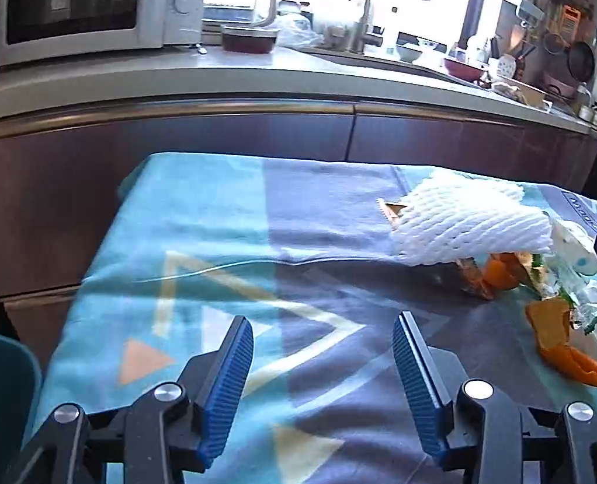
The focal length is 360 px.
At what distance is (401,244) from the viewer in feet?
0.737

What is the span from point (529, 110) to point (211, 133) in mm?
948

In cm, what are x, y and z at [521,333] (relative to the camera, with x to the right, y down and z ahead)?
(16.5, 7.0, 22.5)

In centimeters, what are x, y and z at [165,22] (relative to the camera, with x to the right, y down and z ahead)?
(-25.9, -41.1, 55.5)

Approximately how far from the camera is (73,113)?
416 mm

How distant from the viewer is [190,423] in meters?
0.073

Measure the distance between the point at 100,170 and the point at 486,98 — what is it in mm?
870

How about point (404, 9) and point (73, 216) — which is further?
point (404, 9)

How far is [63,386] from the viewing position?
0.481 feet

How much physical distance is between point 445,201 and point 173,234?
200 mm

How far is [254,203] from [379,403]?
208 mm

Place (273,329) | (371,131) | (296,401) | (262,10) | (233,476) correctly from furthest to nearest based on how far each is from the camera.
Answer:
(262,10), (371,131), (273,329), (296,401), (233,476)

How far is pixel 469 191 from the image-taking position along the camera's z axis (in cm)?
23.8

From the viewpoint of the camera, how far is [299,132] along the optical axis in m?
0.604

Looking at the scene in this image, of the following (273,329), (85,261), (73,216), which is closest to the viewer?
(273,329)

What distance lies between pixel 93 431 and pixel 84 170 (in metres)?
0.509

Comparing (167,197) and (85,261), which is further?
(85,261)

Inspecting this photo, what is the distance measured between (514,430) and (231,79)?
54.4 cm

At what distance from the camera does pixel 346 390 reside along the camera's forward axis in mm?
178

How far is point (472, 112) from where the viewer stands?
31.04 inches

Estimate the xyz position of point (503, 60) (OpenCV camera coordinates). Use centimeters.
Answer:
(96.6, -86.3, 134.8)

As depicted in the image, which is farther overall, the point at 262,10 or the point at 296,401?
the point at 262,10

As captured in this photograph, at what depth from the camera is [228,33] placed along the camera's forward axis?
26.53 inches
